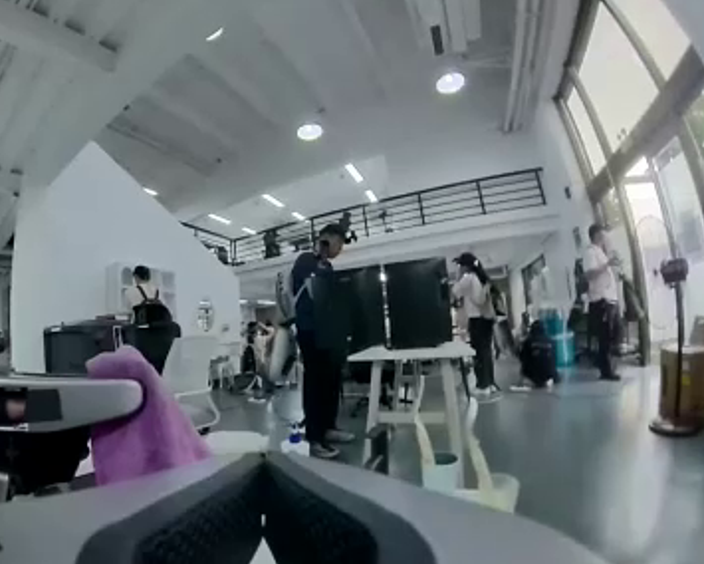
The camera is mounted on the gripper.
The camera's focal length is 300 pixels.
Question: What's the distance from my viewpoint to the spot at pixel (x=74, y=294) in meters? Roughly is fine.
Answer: 2.3

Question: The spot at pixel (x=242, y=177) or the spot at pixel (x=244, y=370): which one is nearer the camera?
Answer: spot at pixel (x=244, y=370)

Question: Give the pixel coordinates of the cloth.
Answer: (x=143, y=414)

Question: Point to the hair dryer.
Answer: not in frame

